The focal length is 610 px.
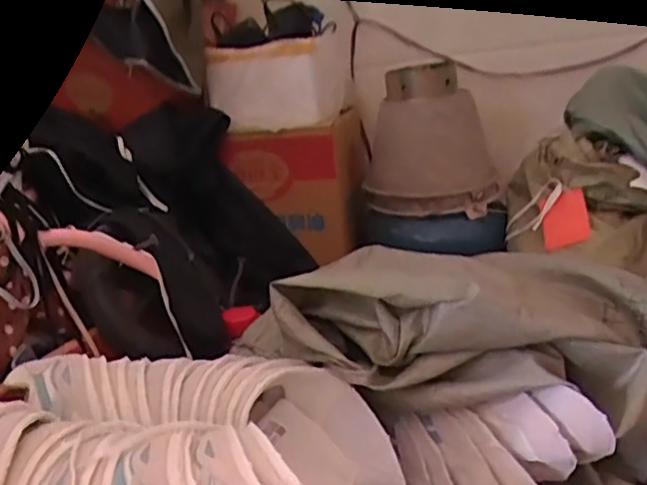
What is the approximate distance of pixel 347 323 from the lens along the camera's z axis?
2.387ft

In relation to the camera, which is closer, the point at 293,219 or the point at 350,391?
the point at 350,391

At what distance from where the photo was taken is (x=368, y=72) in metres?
1.20

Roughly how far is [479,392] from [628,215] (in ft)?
2.09

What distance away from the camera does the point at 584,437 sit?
664mm

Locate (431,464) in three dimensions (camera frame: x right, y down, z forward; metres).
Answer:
(0.130, 0.266, 0.733)

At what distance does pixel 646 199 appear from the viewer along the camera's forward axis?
1.16 m

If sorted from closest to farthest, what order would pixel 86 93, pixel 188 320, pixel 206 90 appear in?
pixel 188 320 < pixel 206 90 < pixel 86 93

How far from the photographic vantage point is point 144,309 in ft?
2.96

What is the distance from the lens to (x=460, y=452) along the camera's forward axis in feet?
2.35

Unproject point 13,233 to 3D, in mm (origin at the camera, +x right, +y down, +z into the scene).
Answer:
(-395, -12, 781)

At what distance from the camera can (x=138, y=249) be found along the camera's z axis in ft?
2.95

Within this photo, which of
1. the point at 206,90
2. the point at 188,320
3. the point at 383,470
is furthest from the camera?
the point at 206,90

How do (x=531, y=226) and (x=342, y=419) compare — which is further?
(x=531, y=226)

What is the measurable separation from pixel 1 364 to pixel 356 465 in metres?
0.43

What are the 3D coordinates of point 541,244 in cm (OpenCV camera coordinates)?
(40.7, 0.5, 114.3)

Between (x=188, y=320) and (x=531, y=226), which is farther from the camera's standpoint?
(x=531, y=226)

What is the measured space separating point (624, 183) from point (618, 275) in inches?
8.68

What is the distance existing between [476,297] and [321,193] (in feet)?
1.69

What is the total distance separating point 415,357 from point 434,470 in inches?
5.65

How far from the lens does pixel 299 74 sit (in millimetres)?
1037

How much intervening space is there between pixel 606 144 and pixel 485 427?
689 mm

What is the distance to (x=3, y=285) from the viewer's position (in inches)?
29.58
